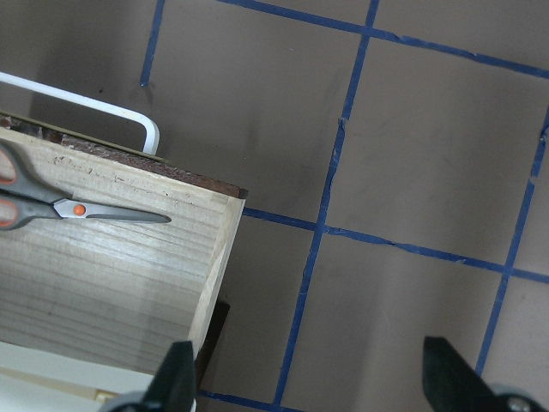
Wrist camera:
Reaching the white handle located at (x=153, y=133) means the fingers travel 0.12 meters left, 0.10 meters up and 0.19 meters forward.
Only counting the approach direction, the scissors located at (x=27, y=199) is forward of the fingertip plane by 0.21 meters.
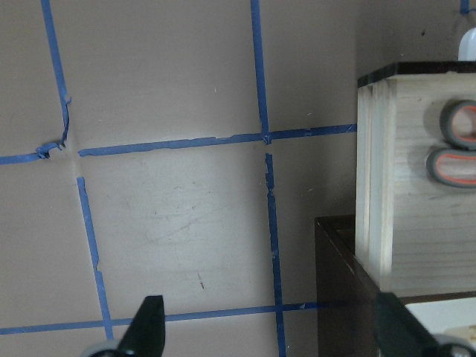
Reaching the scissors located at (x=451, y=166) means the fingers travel 0.18 meters right, 0.05 meters up and 0.17 meters forward.
